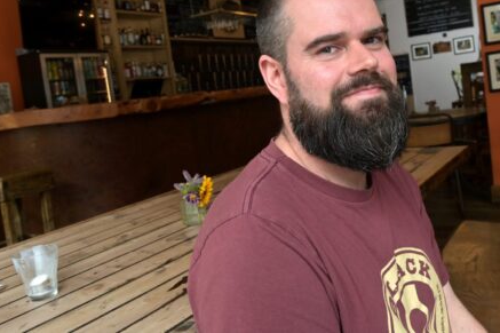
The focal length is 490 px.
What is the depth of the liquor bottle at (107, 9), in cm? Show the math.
Edges: (107, 2), (107, 19)
Actual size ≈ 22.9 cm
Apparent size = 19 - 2 = 17 px
Depth = focal length × actual size / apparent size = 490 × 22.9 / 17 = 660.1 cm
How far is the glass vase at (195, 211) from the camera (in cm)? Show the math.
Edges: (190, 201), (190, 226)
Actual size ≈ 9.5 cm
Apparent size = 226 - 201 = 25 px
Depth = focal length × actual size / apparent size = 490 × 9.5 / 25 = 186.2 cm
